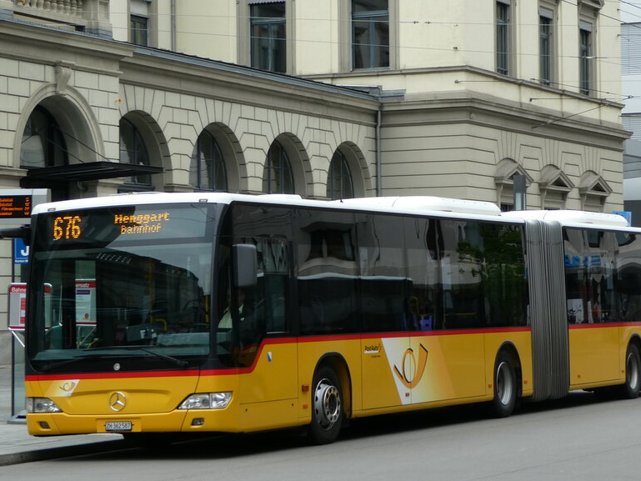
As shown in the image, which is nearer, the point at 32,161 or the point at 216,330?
the point at 216,330

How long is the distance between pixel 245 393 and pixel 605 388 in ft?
42.3

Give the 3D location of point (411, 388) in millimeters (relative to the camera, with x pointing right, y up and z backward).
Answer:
(1106, -1805, -20038)

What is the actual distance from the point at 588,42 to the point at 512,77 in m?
6.61

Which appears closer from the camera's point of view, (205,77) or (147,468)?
(147,468)

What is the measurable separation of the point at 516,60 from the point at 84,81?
58.5ft

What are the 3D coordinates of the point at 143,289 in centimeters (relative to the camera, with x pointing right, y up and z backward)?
(-181, -50, -1685)

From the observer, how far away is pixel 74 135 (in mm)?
30496

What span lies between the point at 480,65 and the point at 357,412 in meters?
24.9

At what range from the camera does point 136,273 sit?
1694 centimetres

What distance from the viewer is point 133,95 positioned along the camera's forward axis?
107ft

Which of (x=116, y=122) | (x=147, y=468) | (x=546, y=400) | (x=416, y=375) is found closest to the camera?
(x=147, y=468)

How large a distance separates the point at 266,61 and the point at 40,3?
15.6m

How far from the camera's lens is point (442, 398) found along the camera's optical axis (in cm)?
2068

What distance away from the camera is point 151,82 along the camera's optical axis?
33221mm

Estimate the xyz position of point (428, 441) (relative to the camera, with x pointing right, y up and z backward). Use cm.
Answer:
(121, -224, -1835)

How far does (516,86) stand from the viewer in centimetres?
4493

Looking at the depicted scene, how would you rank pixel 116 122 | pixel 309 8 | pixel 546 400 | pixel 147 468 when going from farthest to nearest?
pixel 309 8 > pixel 116 122 > pixel 546 400 > pixel 147 468

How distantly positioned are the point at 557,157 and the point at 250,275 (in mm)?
32016

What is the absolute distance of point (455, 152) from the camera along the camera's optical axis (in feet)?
138

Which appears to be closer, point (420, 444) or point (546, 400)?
point (420, 444)

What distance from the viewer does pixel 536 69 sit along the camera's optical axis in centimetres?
4631

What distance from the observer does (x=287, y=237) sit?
17.9 metres
